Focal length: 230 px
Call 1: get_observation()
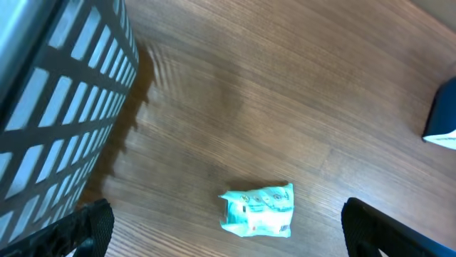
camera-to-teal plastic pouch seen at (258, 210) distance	12 in.
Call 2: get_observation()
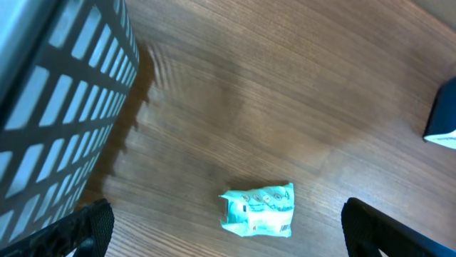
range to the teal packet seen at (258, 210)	12 in.
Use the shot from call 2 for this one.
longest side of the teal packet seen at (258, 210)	4 in.
